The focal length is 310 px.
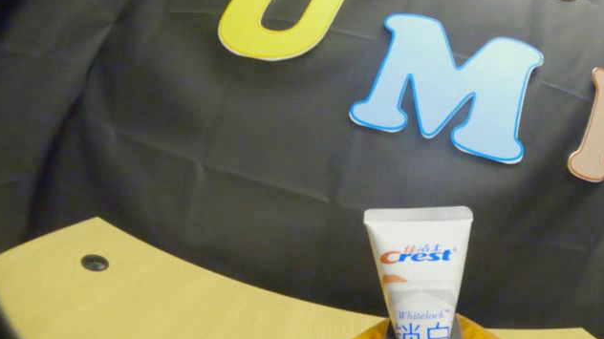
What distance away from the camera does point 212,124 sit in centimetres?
76.2

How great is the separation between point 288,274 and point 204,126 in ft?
1.524

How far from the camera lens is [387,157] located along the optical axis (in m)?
0.669

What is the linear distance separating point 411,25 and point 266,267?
30.38 inches

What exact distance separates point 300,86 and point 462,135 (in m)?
0.403

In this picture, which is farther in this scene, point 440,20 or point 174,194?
point 174,194

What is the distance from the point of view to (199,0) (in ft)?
2.571

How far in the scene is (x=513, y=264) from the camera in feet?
1.899

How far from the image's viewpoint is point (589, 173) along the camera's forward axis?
510 millimetres

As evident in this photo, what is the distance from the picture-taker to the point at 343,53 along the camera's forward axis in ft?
2.273

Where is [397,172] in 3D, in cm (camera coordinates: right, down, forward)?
(21.3, 0.7, 66.3)

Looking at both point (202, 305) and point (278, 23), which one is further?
point (278, 23)

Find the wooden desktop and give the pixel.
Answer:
[145,326]

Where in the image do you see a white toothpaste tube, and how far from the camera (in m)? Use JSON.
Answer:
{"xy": [419, 278], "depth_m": 0.085}

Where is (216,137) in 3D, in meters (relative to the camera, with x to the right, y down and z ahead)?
(-0.224, -0.090, 0.759)

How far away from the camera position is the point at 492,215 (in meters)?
0.594

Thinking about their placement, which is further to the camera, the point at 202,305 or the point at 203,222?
the point at 203,222

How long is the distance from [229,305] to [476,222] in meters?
0.575

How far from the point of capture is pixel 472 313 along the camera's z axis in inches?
23.90
